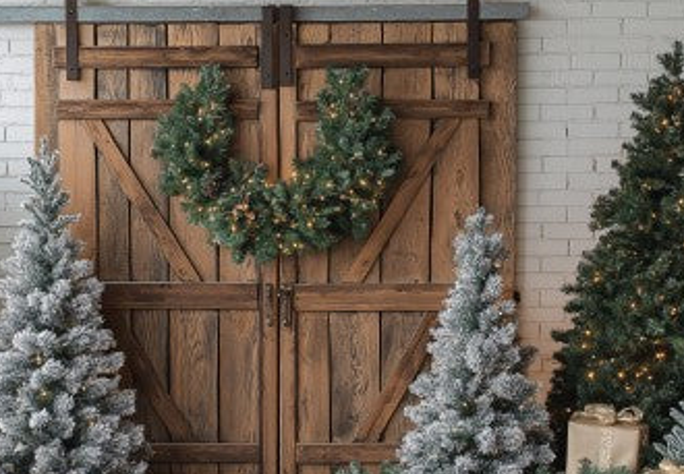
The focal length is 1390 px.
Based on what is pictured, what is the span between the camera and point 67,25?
662cm

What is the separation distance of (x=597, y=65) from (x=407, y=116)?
968 mm

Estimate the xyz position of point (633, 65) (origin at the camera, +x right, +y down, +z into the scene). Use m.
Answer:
(1.41, -0.83, 6.84)

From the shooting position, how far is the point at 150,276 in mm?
6725

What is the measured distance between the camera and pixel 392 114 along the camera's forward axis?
21.7 ft

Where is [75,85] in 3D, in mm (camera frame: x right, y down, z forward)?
(-1288, -731, 6679)

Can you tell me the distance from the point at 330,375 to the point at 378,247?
67 cm

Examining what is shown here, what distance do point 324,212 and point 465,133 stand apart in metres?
0.82

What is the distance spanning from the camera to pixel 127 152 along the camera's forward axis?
6694 millimetres

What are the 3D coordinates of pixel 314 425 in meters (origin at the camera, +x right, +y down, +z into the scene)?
(-0.14, 0.93, 6.78)

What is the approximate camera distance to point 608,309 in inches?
244

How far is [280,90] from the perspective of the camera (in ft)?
22.0

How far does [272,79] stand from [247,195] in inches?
24.0

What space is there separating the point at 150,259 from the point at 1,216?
0.77m

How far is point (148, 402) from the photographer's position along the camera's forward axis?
6742 mm

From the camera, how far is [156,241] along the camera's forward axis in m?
6.70

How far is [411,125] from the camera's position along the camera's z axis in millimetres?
6737

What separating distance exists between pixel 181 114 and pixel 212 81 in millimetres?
218
